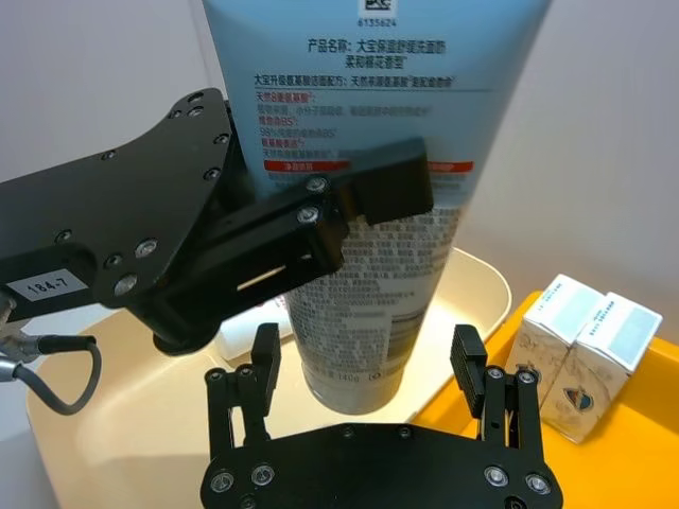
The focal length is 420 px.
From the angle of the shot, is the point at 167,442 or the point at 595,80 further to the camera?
the point at 167,442

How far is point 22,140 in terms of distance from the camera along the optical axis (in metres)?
0.513

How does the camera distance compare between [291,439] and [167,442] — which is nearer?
[291,439]

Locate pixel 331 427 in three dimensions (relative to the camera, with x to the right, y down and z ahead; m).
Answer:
(-0.003, 0.051, 0.121)

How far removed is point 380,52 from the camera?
0.285ft

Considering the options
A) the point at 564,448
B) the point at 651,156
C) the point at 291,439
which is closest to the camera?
the point at 291,439

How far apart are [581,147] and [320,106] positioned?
266 mm

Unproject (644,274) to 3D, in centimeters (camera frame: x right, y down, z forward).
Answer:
(22.0, 1.4, 29.9)

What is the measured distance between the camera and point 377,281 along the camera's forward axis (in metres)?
0.134

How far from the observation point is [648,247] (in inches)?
11.37

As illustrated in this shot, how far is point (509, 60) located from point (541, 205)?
280 millimetres

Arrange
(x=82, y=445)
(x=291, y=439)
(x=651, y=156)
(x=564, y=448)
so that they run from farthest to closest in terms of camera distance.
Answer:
(x=82, y=445) → (x=564, y=448) → (x=651, y=156) → (x=291, y=439)

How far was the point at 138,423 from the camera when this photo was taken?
36.3cm

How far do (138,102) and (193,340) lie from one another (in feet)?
1.954

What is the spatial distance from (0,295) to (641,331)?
1.103 feet

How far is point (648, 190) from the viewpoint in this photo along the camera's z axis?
27.2cm

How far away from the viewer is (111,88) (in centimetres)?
55.7

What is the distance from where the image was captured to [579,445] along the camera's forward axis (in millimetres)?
318

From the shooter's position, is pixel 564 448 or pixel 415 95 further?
pixel 564 448

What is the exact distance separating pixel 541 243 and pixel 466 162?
0.937ft

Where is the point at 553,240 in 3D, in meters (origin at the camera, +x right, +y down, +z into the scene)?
(0.176, -0.012, 0.343)

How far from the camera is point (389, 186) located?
0.330 ft

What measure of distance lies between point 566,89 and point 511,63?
23.7 cm
